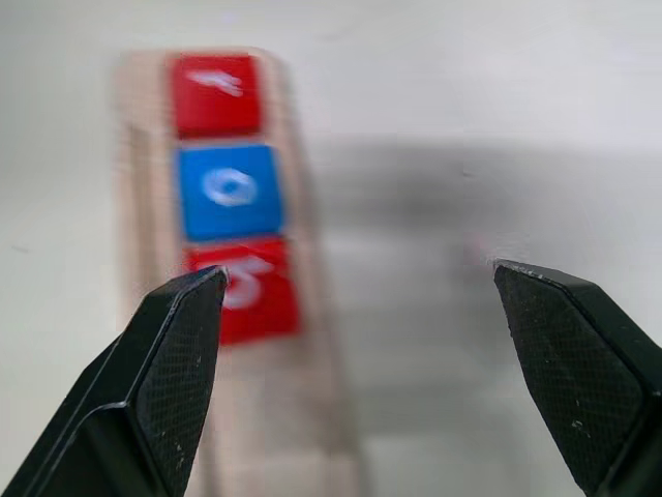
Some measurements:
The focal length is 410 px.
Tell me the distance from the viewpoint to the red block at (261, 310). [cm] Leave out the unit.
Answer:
12.6
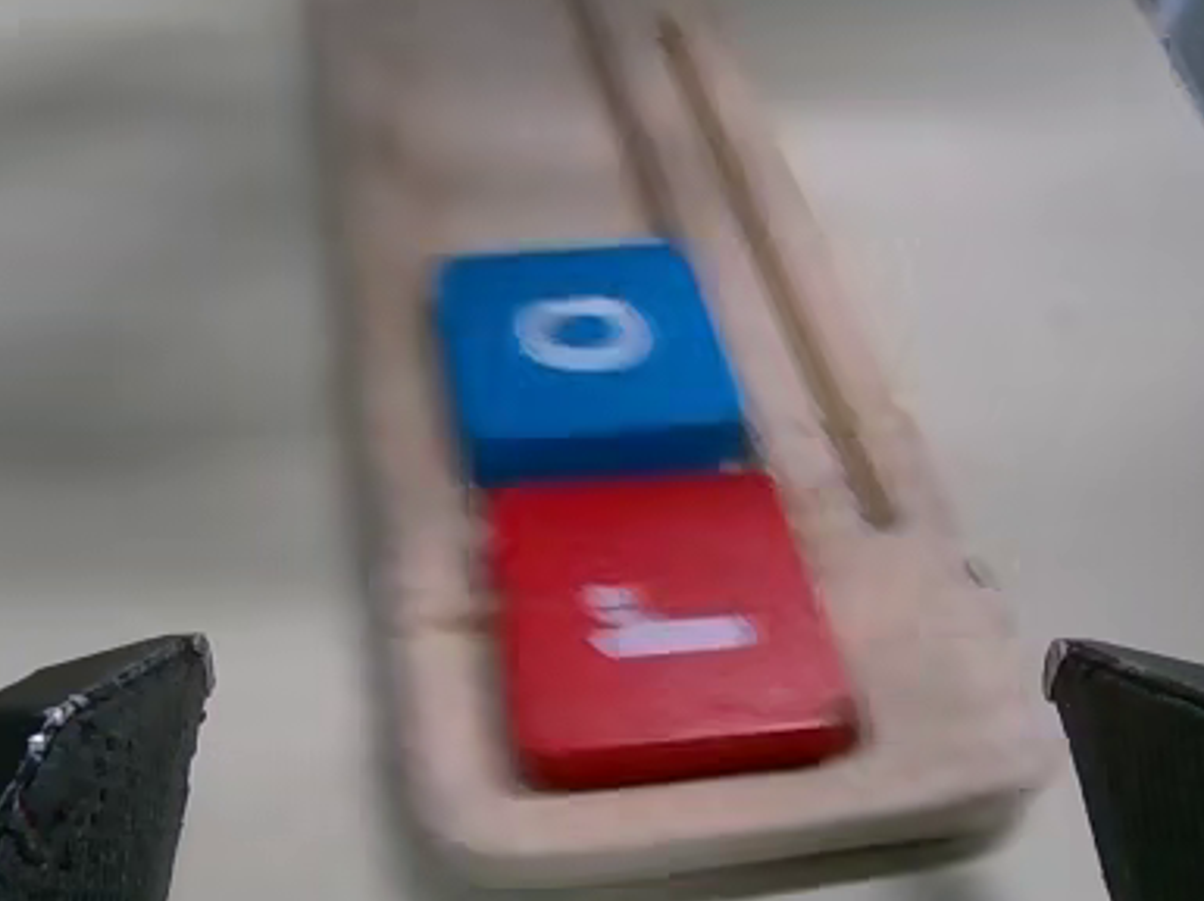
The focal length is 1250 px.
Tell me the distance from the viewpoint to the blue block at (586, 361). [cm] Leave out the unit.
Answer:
14.3
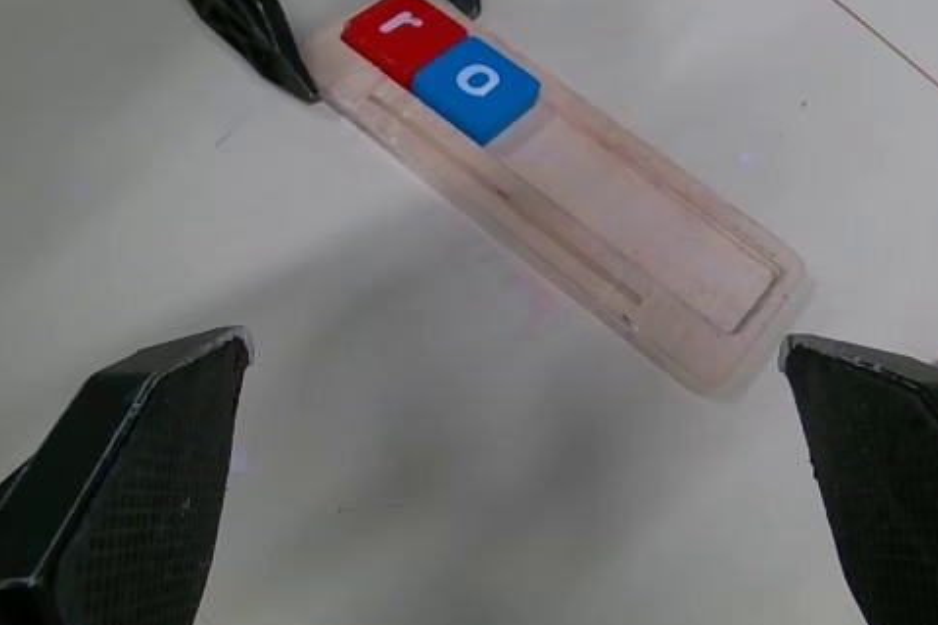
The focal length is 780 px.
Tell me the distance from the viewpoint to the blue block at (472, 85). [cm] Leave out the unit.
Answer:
25.2
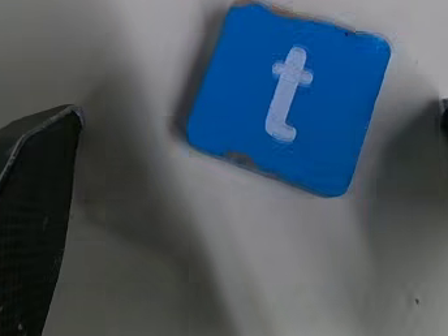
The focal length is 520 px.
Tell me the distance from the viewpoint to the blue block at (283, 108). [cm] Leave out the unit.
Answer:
9.9
